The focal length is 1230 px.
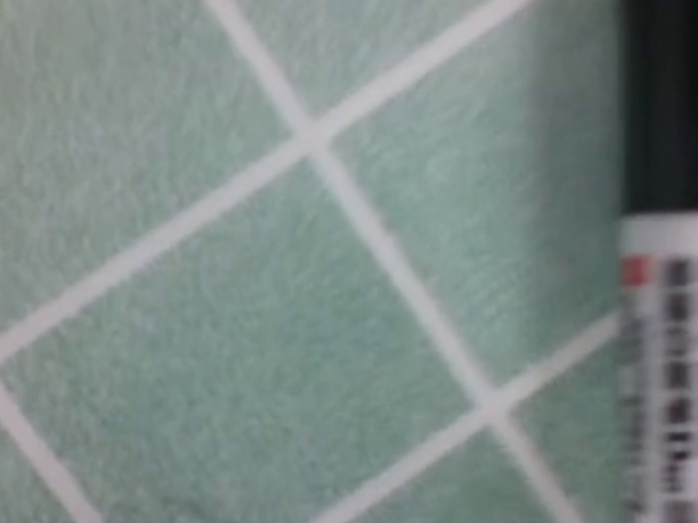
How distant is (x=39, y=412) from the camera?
137 millimetres

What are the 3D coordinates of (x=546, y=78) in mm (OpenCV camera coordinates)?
(23, -21, 146)

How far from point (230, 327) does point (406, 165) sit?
0.027 m

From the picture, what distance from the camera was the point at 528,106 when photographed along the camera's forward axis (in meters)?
0.145

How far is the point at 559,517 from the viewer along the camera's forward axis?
0.478ft

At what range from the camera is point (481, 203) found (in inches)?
5.67

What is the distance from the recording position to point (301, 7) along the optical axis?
0.465 feet

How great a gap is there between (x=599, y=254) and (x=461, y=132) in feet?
0.072

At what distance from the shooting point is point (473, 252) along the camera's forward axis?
14.3 centimetres

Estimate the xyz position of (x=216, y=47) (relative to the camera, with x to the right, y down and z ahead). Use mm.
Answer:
(-15, -24, 141)

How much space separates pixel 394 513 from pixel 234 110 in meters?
0.050

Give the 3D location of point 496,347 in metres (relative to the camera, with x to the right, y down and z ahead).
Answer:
(0.017, 0.010, 0.143)

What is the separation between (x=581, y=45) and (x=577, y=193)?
0.67 inches

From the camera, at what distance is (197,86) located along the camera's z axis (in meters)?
0.141

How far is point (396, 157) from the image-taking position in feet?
0.467

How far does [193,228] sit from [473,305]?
33 mm

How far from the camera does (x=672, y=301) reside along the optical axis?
0.460ft
